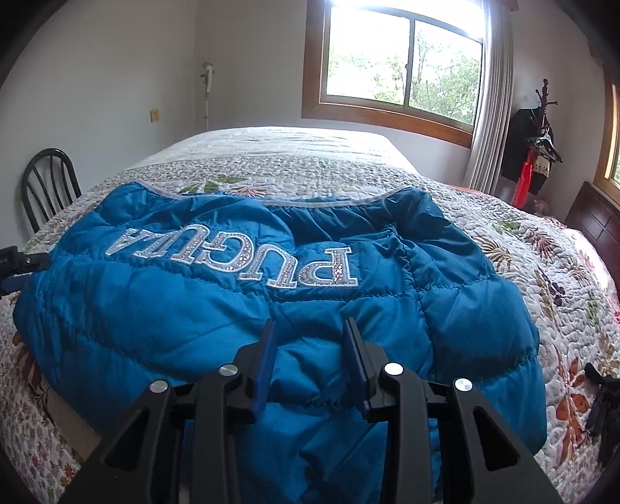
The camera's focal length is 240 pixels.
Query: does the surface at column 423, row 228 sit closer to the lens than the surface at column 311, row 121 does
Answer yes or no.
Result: Yes.
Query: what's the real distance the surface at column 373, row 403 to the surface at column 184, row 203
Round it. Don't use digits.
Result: Nine inches.
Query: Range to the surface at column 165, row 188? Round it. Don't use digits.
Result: Sixteen inches.
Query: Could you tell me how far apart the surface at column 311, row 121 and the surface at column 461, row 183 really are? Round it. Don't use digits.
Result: Fifty-five inches.
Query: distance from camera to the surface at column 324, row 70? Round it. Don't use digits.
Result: Fifty-five inches.
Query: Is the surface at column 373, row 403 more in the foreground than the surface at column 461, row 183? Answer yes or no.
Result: Yes.
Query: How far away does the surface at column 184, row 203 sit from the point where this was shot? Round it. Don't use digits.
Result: Eight inches.
